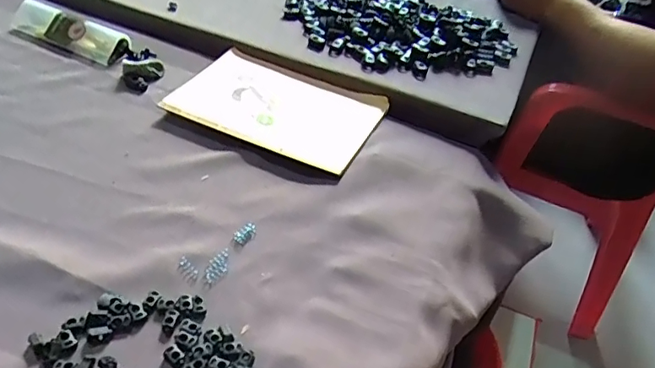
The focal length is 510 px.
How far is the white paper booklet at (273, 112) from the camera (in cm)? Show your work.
Endpoints: (182, 83), (364, 143)
True size ≈ 20.8 cm
Apparent size = √((364 − 182)² + (143 − 83)²) = 192 px
Distance from the camera = focal length × true size ÷ apparent size = 510 × 20.8 ÷ 192 = 55.2 cm
